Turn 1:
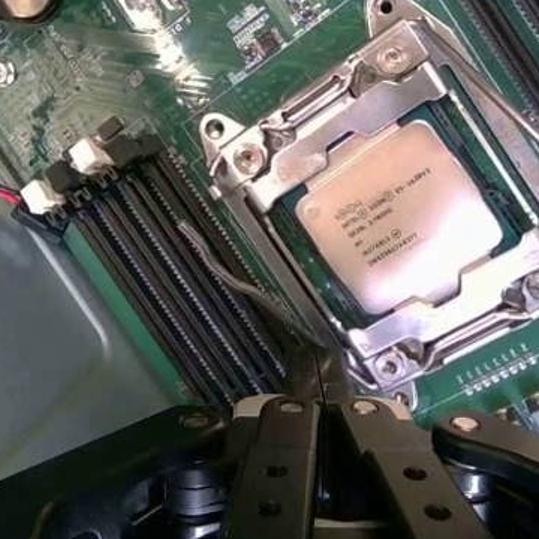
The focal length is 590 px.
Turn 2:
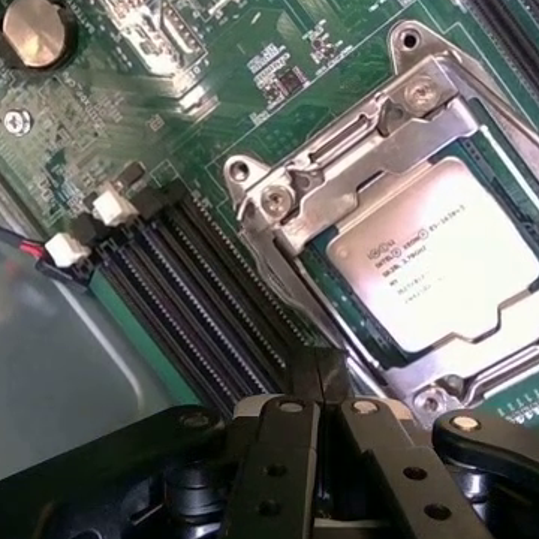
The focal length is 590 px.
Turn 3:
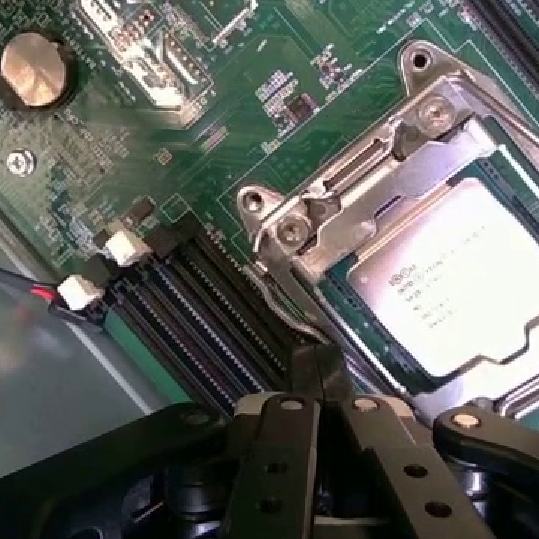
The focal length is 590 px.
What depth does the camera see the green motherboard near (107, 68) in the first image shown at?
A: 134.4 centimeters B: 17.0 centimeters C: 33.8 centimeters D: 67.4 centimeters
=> B
